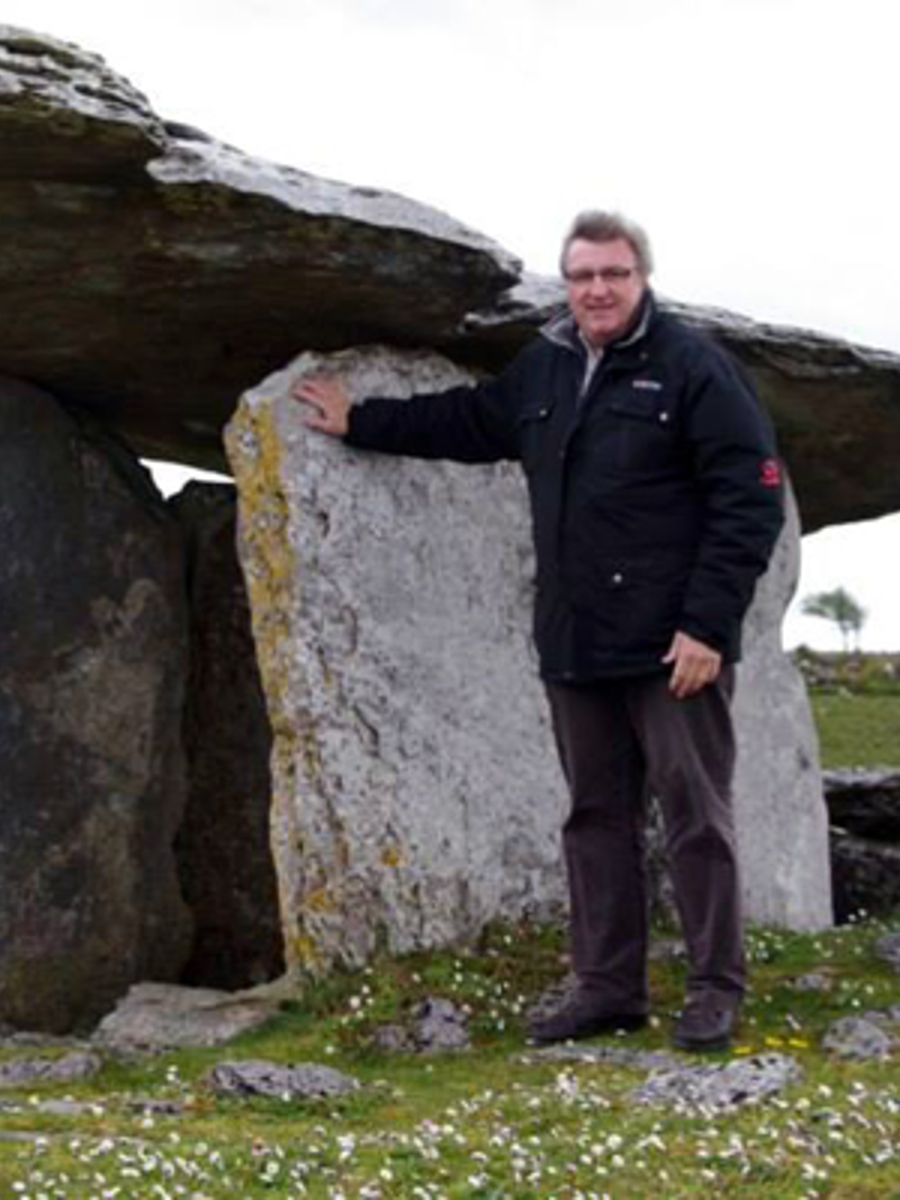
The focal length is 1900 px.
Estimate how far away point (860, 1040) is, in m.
7.969
